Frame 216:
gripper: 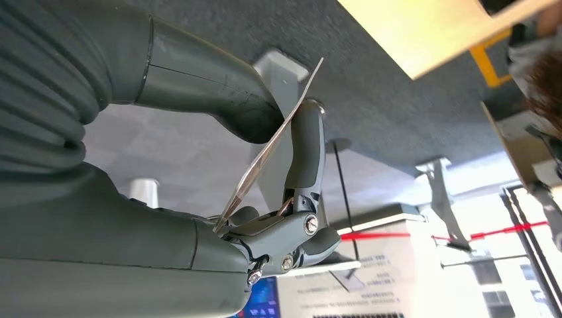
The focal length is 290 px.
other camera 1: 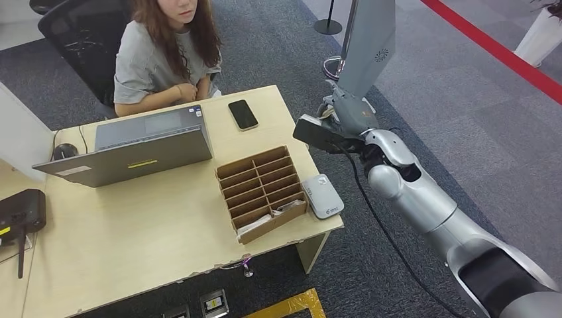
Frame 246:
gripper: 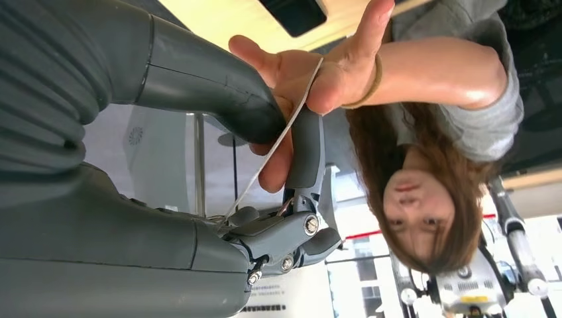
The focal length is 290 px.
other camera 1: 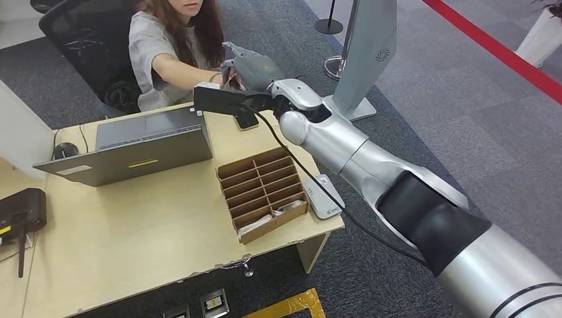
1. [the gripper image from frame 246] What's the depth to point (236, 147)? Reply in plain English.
I'd say 2.97 metres.
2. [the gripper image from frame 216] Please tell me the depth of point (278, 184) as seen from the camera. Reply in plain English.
Depth: 1.26 metres.
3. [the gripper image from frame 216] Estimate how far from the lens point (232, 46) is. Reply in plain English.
It's 1.42 metres away.
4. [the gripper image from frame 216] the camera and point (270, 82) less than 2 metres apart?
Yes
